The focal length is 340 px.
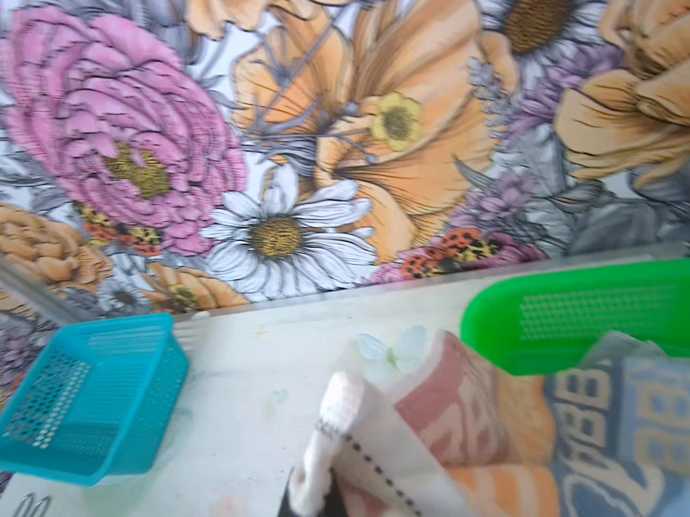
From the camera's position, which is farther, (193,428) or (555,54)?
(193,428)

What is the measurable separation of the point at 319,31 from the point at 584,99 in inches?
10.85

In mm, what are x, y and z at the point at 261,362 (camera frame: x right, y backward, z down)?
(-147, -564, 170)

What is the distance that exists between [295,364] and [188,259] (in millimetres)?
283

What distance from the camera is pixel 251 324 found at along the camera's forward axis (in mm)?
629

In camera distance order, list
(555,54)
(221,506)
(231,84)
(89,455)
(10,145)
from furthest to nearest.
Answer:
(89,455) > (10,145) > (221,506) > (231,84) > (555,54)

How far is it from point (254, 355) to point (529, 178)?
0.480 metres

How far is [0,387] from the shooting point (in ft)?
2.070

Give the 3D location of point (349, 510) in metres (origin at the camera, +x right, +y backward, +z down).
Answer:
(0.001, -0.080, 0.059)

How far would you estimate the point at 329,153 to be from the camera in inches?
17.61

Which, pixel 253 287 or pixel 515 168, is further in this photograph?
pixel 253 287

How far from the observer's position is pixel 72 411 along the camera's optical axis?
2.069 ft

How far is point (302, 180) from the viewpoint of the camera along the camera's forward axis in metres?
0.480

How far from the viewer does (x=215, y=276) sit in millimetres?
648

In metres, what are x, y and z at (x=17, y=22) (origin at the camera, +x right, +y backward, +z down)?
(-0.362, -0.363, -0.244)

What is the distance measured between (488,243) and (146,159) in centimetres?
51.5

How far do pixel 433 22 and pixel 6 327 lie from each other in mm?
948

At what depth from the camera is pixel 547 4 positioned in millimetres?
333

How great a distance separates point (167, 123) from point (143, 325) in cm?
35.0

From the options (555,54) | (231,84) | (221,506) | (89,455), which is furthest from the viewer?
(89,455)

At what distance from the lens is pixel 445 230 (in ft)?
1.705

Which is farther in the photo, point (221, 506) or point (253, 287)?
point (253, 287)

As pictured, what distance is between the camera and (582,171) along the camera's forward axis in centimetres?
43.9
